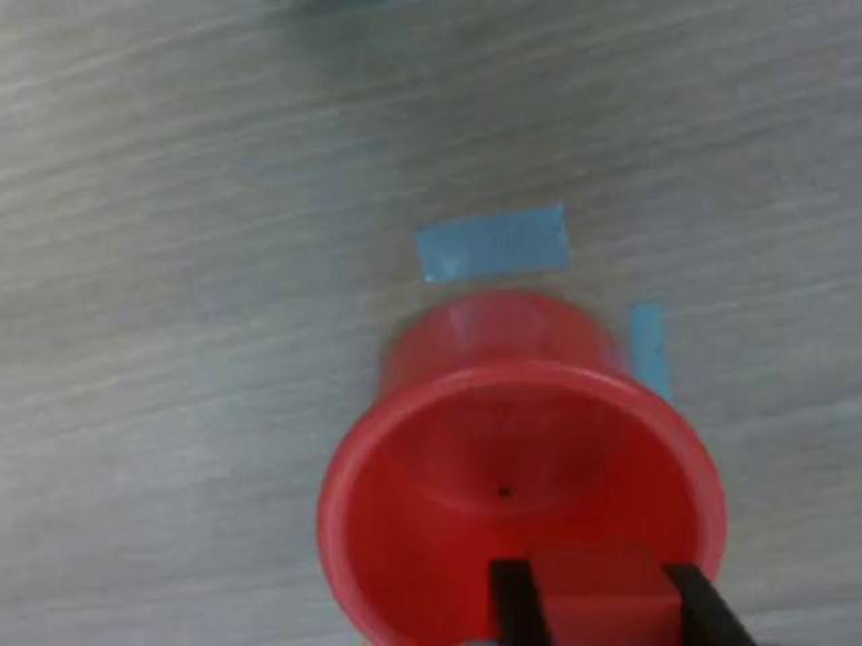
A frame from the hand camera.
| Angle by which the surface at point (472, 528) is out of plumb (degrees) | 1 |
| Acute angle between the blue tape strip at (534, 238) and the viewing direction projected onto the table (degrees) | 78 |
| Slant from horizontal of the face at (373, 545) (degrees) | 88 |
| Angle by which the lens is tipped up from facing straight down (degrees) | 22 |
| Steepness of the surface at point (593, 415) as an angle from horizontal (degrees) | 13 |
